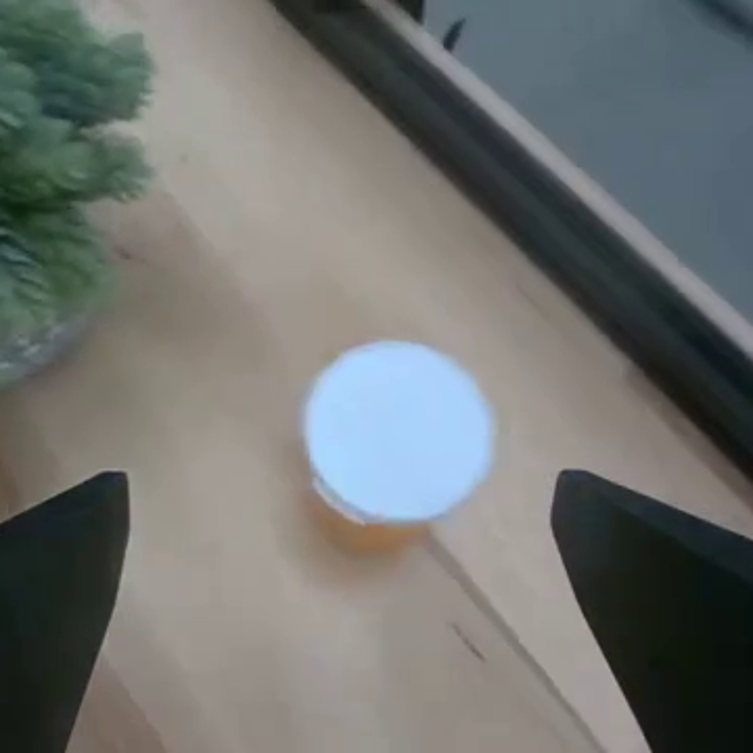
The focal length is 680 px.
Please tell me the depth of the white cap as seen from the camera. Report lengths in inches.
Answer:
6.3
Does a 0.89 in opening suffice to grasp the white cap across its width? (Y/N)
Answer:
N.
